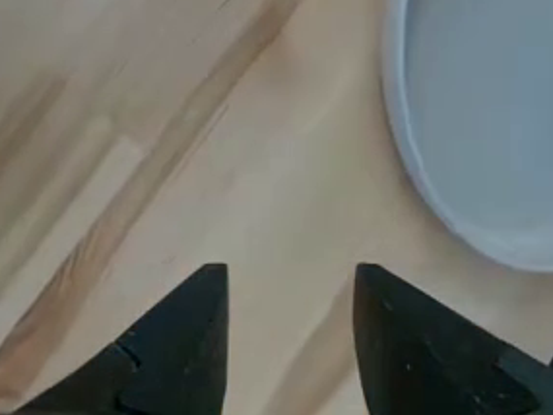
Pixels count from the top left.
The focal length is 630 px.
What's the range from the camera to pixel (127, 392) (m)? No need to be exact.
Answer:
0.06 m
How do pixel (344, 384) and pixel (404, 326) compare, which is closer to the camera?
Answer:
pixel (404, 326)
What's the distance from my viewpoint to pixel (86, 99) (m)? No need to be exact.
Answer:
0.18 m
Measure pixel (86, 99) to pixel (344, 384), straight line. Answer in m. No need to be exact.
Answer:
0.15 m
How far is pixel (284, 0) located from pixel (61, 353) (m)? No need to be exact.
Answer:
0.13 m
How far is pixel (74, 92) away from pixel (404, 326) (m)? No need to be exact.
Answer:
0.13 m
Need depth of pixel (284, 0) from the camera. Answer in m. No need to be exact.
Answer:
0.21 m
